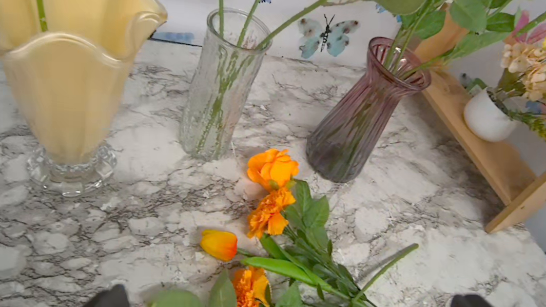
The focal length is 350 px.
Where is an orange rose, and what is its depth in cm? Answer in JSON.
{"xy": [273, 168], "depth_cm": 47.5}
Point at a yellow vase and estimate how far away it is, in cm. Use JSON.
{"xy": [68, 67], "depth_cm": 26.1}
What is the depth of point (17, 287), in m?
0.32
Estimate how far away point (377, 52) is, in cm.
47.4
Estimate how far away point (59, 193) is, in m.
0.39
